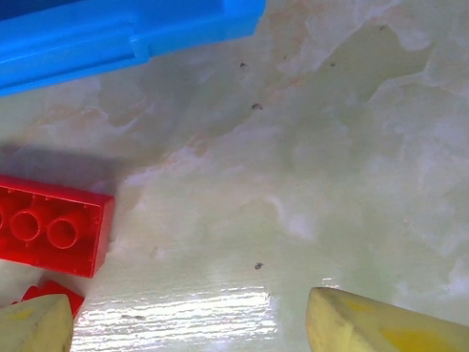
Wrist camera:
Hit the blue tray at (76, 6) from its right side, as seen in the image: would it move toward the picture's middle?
no

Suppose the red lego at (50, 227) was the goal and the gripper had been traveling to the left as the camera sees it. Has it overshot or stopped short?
stopped short

